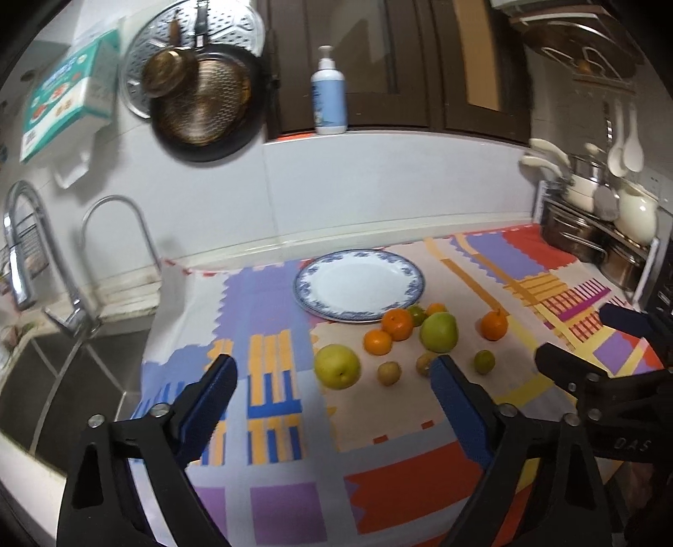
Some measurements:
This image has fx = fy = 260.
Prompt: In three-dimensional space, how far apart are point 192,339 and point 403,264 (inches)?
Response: 15.3 in

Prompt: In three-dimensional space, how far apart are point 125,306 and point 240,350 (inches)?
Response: 14.7 in

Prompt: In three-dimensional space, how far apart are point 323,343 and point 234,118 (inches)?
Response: 14.7 in

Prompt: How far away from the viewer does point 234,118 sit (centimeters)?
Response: 32.9 cm

